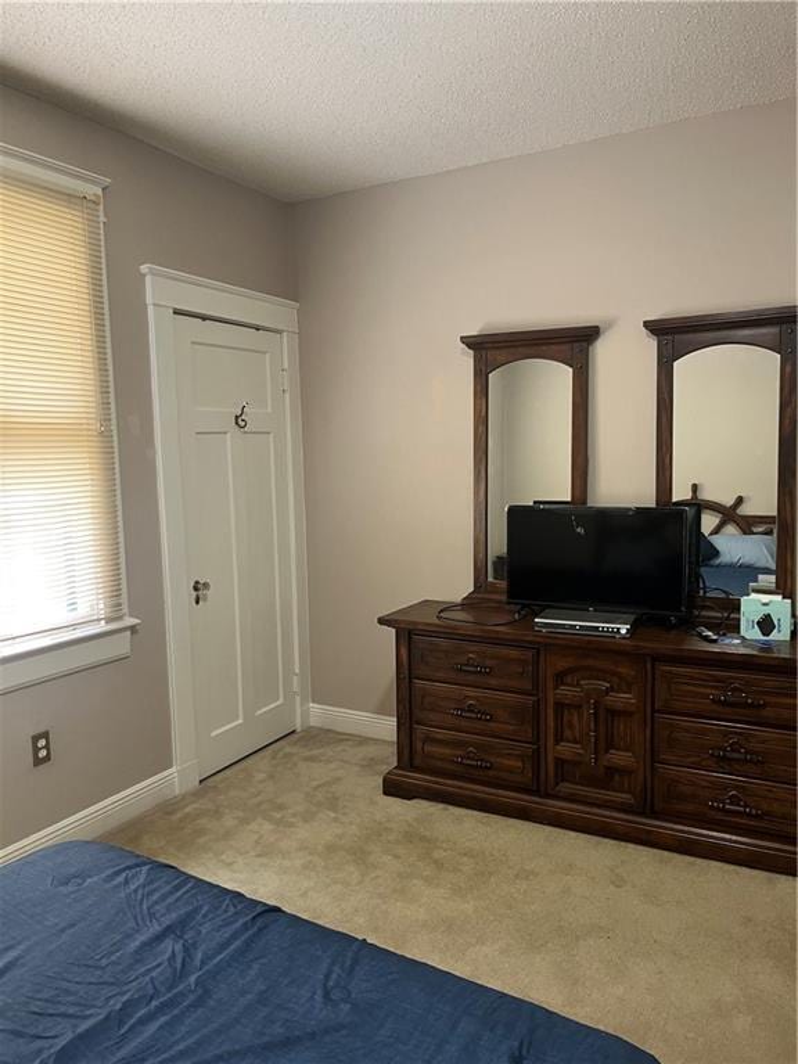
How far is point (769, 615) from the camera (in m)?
2.818
